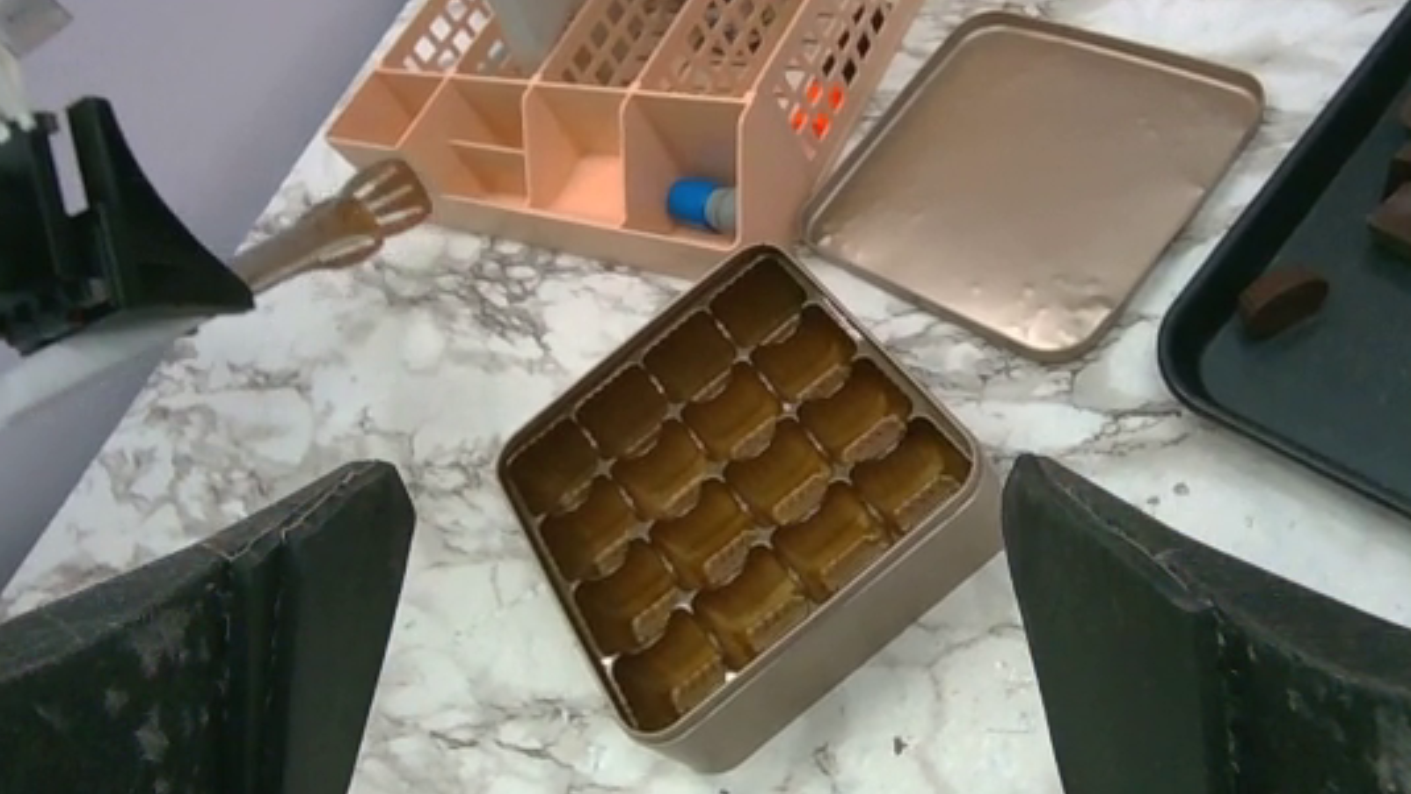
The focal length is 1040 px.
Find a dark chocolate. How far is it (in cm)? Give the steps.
Location: (1288, 294)
Opposite edges: (1241, 318), (1321, 278)
Size in pixels = √((1321 − 1241)² + (318 − 278)²) = 89 px
Actual size ≈ 3.6 cm
Distance = focal length × actual size ÷ size in pixels = 1040 × 3.6 ÷ 89 = 42.1 cm
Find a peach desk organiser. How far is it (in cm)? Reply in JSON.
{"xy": [700, 109], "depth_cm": 55.7}
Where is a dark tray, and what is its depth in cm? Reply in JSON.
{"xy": [1346, 394], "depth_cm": 41.8}
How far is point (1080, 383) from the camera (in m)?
0.472
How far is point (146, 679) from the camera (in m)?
0.084
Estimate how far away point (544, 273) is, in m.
0.664
